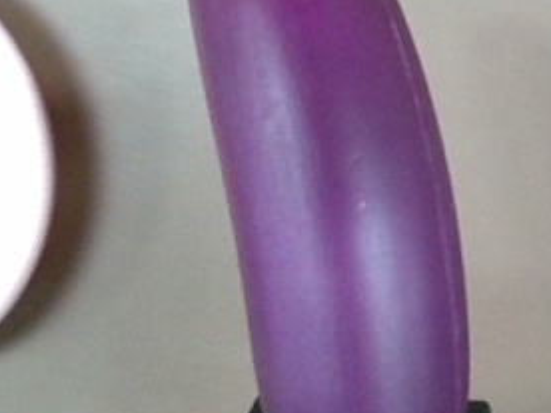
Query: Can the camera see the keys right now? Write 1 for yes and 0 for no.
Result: 0
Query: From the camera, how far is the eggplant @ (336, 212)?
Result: Approximately 11.8 cm.
